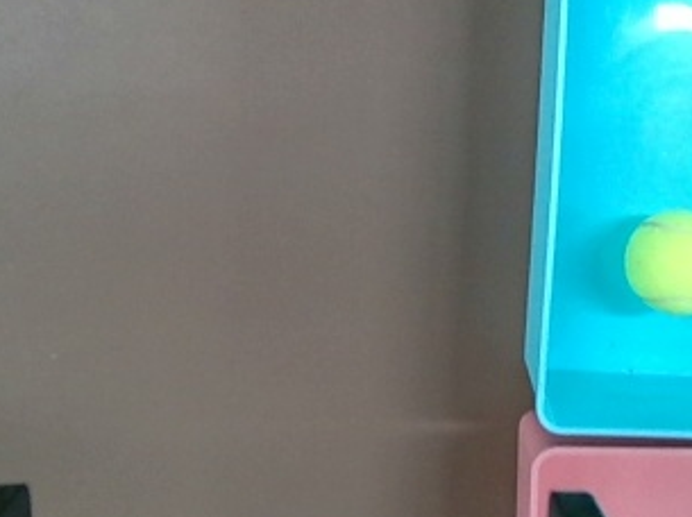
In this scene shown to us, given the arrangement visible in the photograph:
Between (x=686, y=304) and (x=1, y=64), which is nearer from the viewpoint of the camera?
(x=686, y=304)

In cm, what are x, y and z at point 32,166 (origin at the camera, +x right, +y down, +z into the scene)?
(-21.4, -6.3, 59.8)

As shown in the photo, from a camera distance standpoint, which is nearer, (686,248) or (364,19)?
(686,248)

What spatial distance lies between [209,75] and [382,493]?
311 mm

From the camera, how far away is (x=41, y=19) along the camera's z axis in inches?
22.99

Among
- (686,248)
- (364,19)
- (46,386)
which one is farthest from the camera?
(46,386)

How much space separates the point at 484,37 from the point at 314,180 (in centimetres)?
14.9

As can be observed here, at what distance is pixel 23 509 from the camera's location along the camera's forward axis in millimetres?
152

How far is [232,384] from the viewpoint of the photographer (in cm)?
61.5

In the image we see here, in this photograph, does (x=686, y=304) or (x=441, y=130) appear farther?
(x=441, y=130)

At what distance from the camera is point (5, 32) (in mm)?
586

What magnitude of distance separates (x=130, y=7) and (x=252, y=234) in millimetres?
174

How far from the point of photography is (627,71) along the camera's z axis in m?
0.576

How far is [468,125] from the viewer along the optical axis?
0.585 metres

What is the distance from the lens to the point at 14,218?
0.604 metres

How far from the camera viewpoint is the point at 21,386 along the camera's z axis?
0.621 meters

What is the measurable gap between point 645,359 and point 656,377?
0.048ft

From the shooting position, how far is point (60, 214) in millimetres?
602

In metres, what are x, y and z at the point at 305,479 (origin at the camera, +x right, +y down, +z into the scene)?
(-0.028, 0.153, 0.623)

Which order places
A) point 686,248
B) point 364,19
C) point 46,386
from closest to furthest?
point 686,248 → point 364,19 → point 46,386

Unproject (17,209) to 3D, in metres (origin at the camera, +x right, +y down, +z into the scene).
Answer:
(-0.226, -0.034, 0.603)

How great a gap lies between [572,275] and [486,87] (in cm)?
14.1

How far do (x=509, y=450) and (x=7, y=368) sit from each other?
1.156ft
